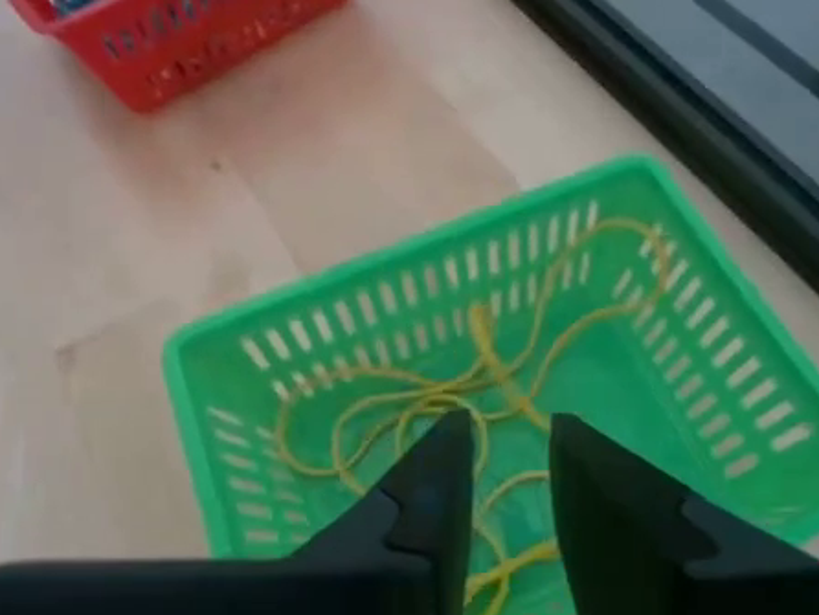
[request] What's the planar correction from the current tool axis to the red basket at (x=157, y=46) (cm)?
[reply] 13.9 left and 8.2 up
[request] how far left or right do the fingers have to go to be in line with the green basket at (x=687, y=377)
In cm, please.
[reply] 6.2 right
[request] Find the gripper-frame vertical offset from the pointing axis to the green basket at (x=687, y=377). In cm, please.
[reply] 2.4 down
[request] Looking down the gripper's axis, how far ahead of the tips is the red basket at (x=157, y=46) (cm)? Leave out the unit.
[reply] 17.9
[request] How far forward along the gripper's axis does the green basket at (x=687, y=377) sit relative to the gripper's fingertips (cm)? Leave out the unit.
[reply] 7.8
